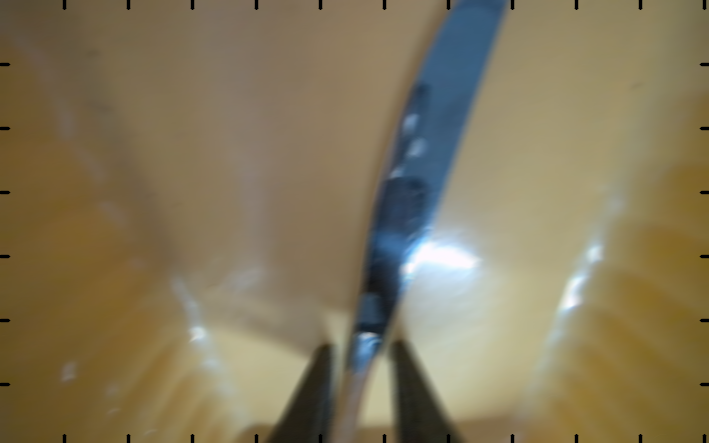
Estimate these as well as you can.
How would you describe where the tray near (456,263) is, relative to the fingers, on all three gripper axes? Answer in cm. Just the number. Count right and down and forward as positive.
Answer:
(3.2, -4.0, 0.3)
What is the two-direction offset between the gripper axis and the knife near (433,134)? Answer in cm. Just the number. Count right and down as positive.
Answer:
(1.9, -7.7)
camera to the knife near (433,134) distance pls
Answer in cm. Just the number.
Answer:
6.0
